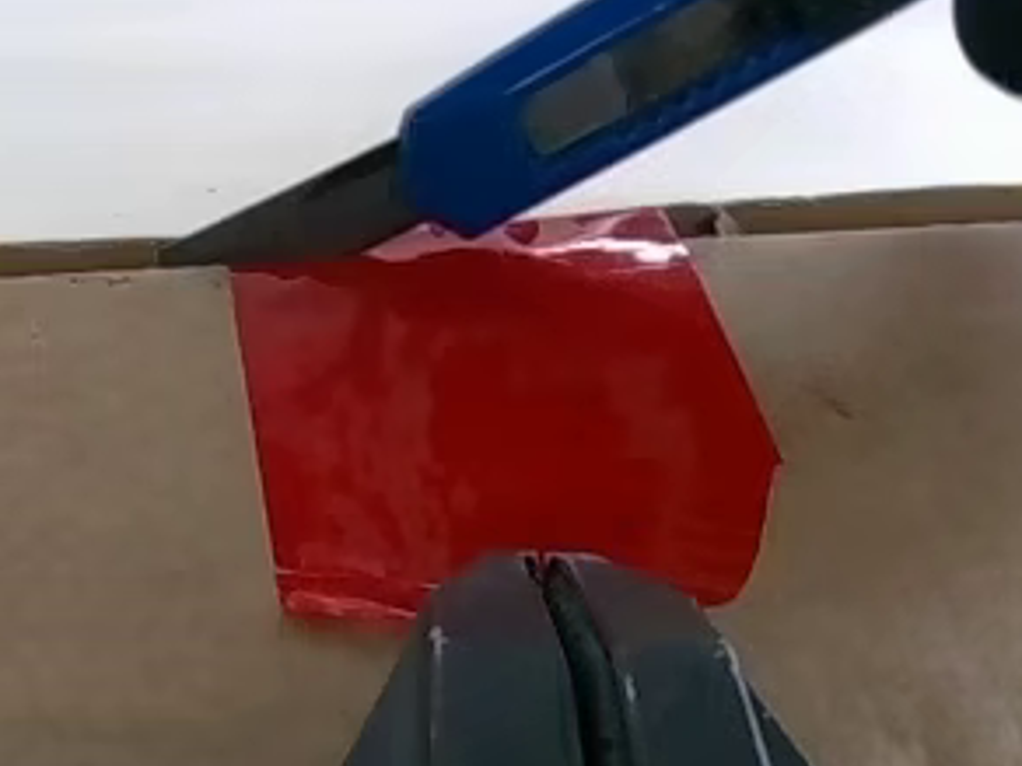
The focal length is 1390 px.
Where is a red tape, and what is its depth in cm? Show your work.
Position in the image: (519, 389)
Edge pixels: (257, 447), (755, 399)
Size in the image = √((755 - 257)² + (447 - 399)²) = 500 px
Actual size ≈ 4.5 cm
Distance = focal length · actual size / size in the image = 1390 · 4.5 / 500 = 12.5 cm
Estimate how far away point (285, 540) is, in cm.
11.3
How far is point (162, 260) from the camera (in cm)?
13.8
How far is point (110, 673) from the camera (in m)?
0.104
